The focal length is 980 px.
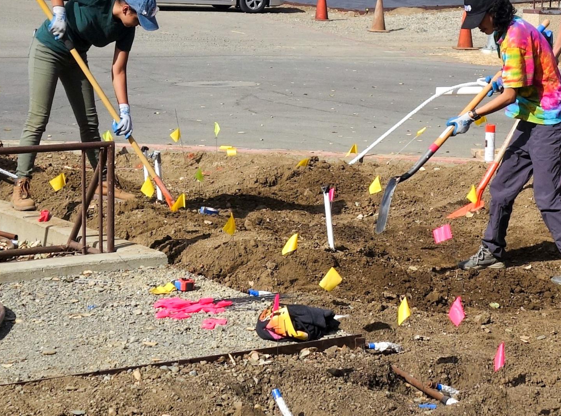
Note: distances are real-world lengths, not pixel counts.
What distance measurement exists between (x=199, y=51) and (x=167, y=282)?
11723 millimetres

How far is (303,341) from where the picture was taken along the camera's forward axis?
487cm

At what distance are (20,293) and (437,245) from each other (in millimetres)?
3042

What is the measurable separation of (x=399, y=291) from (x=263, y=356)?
1.44 m

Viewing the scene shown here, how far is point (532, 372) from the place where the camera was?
15.9ft

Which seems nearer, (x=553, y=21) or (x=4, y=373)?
(x=4, y=373)

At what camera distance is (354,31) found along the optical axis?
21.3 m

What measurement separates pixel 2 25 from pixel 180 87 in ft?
26.1

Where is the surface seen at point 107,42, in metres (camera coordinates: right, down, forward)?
(-1.25, -1.20, 7.08)

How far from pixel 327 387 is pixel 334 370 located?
190 mm

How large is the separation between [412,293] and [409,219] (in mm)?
1855

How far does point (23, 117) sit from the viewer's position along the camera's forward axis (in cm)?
1096

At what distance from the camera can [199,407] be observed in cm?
417

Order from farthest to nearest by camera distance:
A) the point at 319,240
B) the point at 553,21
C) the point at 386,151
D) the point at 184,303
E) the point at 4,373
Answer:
the point at 553,21
the point at 386,151
the point at 319,240
the point at 184,303
the point at 4,373

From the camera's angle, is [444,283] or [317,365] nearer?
[317,365]

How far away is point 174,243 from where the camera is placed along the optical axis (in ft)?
21.2

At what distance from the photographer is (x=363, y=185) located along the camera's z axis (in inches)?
331

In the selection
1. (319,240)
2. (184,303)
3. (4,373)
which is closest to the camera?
(4,373)

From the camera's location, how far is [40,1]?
23.1 ft

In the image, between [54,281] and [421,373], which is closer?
[421,373]

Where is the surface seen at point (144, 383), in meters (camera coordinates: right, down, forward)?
(-0.61, 0.79, 4.37)

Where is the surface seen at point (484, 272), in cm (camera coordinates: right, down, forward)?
(132, 42, 639)

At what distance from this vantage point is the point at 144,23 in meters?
6.51
